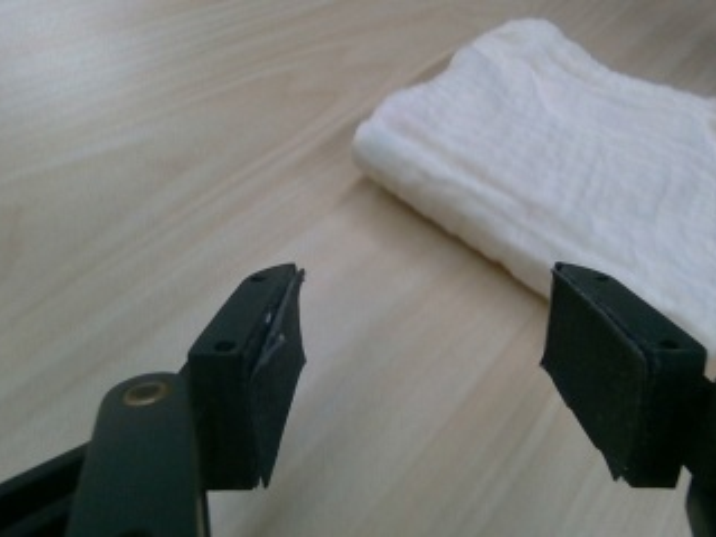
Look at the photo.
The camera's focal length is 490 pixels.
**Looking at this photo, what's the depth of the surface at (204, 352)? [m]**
0.071 m

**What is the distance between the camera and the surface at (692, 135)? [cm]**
21.3 cm

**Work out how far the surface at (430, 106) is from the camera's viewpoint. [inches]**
7.6 in

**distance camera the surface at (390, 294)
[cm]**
17.7 cm

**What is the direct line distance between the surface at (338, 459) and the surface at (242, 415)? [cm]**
8.2 cm

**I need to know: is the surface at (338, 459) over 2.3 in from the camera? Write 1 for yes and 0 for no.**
1

